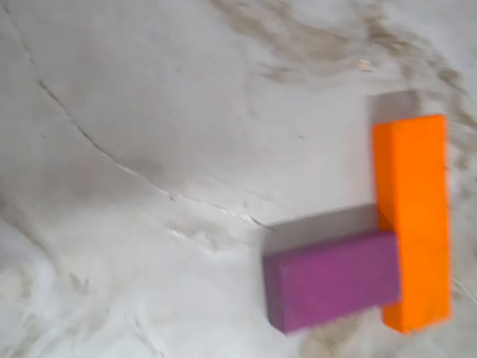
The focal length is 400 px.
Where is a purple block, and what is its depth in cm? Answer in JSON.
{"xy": [325, 281], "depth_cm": 15.3}
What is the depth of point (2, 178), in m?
0.123
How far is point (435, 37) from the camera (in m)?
0.171
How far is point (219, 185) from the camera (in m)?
0.147
